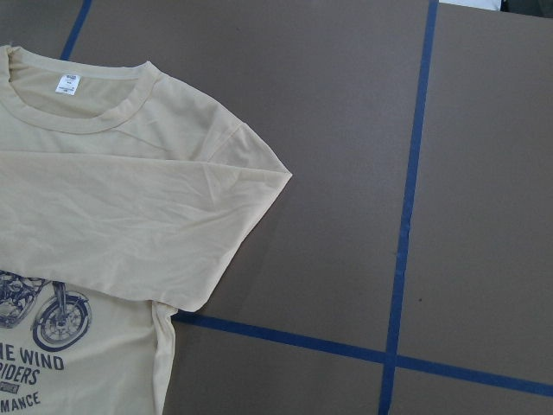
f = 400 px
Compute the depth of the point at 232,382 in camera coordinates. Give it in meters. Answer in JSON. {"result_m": 0.351}
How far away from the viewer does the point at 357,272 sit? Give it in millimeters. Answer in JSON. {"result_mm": 377}
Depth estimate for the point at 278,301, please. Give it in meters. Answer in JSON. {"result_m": 0.371}
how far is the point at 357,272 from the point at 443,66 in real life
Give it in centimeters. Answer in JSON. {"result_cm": 25.0}
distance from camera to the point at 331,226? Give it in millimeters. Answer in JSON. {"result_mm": 390}
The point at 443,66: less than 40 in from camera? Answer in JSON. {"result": true}
